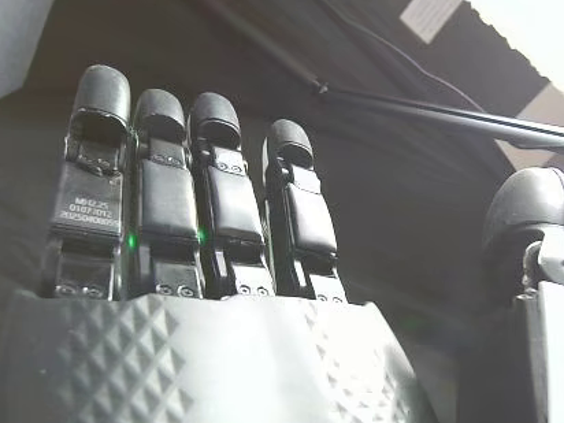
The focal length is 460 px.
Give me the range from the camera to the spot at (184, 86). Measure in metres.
Roughly 0.650 m.
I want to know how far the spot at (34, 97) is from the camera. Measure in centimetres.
Roughly 55.8 cm.
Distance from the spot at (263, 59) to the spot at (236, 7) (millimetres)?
Roughly 86 mm.
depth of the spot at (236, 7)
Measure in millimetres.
Roughly 730 mm.
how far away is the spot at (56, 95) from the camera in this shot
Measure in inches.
Roughly 22.4 in.
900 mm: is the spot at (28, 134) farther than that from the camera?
No.
